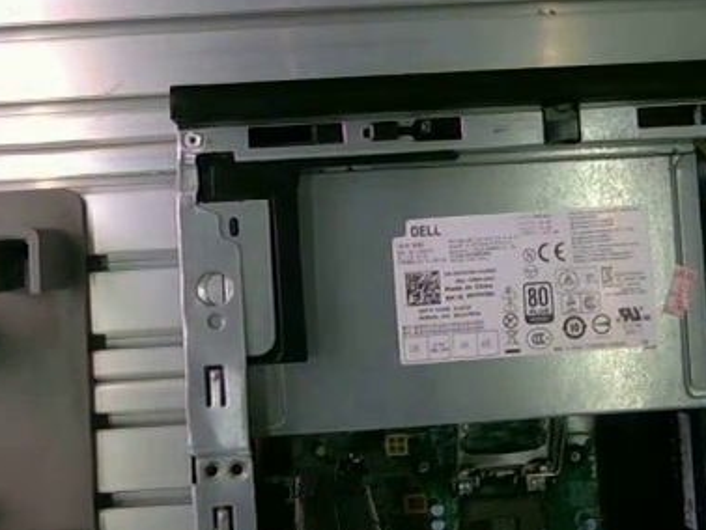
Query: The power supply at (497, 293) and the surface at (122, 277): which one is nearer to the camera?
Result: power supply at (497, 293)
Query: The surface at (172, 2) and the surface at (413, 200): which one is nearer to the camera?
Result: surface at (413, 200)
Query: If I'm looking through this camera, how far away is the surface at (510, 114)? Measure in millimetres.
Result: 212
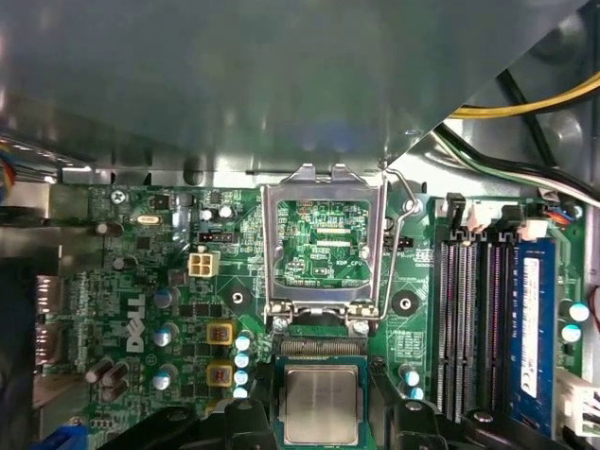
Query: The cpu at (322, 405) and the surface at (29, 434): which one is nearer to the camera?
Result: surface at (29, 434)
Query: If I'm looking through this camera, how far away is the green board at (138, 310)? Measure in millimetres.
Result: 170
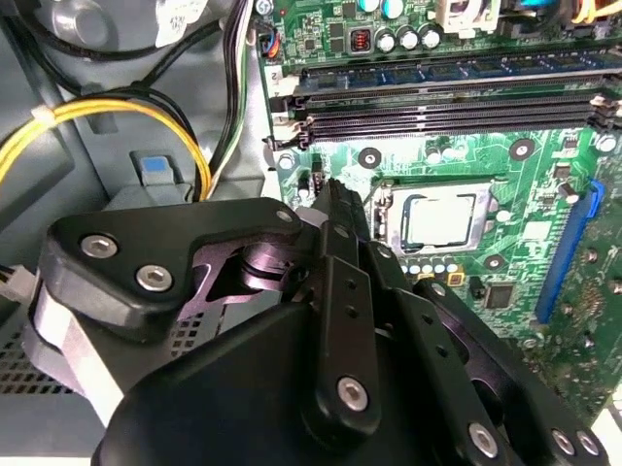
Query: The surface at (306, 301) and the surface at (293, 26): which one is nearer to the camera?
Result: surface at (306, 301)
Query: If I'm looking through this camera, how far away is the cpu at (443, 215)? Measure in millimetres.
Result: 210
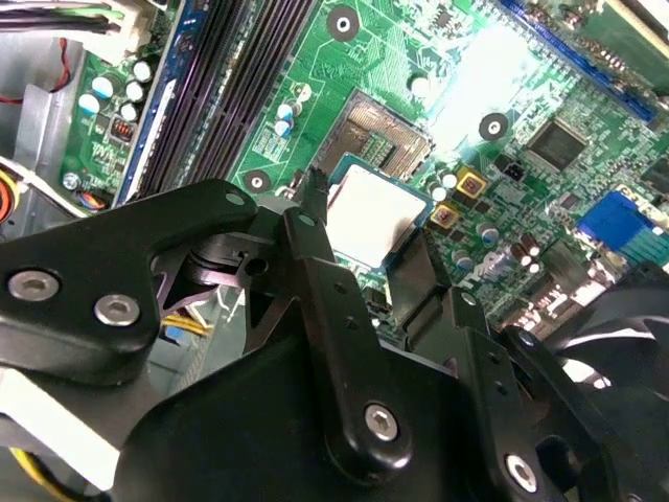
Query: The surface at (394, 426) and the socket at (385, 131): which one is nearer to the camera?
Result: surface at (394, 426)
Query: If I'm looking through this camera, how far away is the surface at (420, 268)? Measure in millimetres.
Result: 139
